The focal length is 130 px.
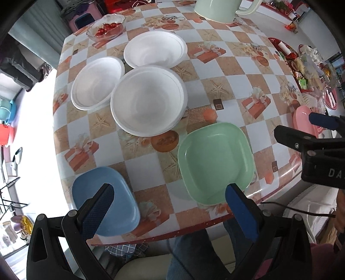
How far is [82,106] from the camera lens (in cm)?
20.7

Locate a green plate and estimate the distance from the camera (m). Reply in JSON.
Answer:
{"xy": [215, 159], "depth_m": 0.219}

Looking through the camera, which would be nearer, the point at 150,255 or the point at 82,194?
the point at 82,194

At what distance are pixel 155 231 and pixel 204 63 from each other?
36.6cm

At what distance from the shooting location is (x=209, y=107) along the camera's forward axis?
235 mm

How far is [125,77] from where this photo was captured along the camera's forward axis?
0.680 ft

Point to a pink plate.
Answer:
(302,119)

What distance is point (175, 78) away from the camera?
0.207 meters

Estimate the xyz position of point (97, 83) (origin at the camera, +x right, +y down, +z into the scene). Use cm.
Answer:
(-14.8, -13.1, 22.2)

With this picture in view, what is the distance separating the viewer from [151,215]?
226 millimetres

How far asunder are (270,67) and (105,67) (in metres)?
0.425

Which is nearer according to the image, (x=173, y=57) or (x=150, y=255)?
(x=173, y=57)

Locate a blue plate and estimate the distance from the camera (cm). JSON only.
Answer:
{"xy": [120, 194], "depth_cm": 22.2}

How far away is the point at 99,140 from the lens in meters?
0.236

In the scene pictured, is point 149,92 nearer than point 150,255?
Yes

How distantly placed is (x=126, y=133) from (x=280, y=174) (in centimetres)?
34.8

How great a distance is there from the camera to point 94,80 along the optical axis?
0.223m

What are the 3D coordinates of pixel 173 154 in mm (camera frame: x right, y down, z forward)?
(8, 14, 233)

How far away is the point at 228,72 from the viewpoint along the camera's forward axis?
24.1cm

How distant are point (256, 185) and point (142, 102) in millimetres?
273
